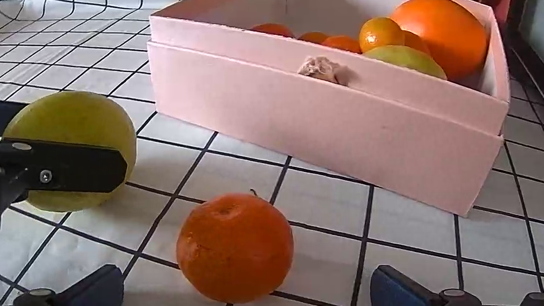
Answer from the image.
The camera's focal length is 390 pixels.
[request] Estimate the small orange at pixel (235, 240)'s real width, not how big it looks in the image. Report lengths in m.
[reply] 0.042
